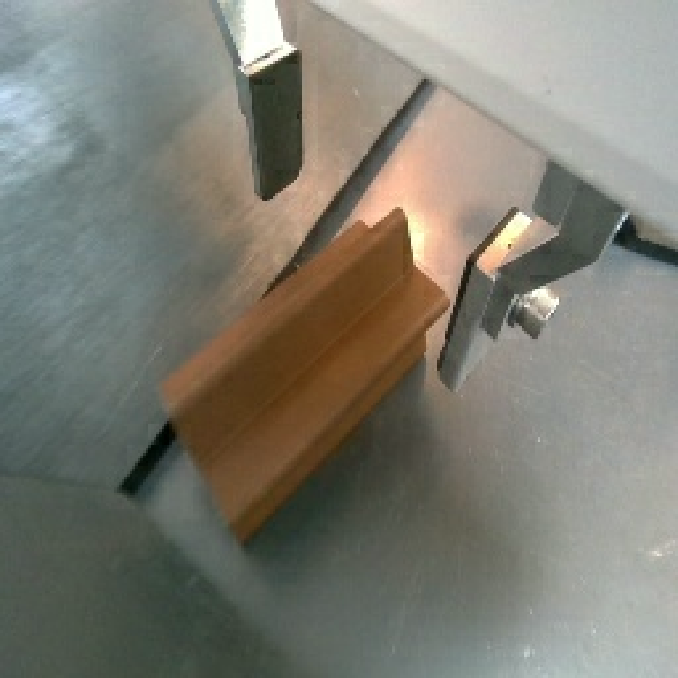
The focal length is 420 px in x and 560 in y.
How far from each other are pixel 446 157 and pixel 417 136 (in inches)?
1.08

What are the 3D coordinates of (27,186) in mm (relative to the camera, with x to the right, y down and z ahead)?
(-117, -45, 159)

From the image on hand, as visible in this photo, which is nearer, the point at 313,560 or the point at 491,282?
the point at 491,282

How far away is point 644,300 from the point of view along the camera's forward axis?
19.2cm

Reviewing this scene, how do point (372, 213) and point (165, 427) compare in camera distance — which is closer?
point (165, 427)

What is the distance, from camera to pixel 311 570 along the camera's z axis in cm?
14.6

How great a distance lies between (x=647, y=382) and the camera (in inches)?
6.69

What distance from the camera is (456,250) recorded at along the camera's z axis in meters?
0.221

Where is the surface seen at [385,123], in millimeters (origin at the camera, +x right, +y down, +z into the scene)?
(35, -107, 269)

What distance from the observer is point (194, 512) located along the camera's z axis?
6.32 inches

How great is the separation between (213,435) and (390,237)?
3.26 inches

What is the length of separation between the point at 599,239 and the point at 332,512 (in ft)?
0.359

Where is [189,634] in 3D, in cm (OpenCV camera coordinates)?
(-4.1, 6.3, 11.9)

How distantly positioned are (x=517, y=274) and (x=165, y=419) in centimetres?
13.9

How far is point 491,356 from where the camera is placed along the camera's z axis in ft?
0.604

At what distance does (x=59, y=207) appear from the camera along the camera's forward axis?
6.44 inches

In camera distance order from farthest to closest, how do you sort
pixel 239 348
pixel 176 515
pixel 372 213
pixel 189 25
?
pixel 372 213, pixel 189 25, pixel 176 515, pixel 239 348

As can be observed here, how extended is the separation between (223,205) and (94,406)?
8.9cm

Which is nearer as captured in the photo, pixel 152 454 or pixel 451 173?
pixel 152 454

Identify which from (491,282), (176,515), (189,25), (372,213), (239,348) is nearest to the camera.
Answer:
(491,282)

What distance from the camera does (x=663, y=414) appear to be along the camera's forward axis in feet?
0.532

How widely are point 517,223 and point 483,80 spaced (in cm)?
5.1

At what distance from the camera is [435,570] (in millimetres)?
142
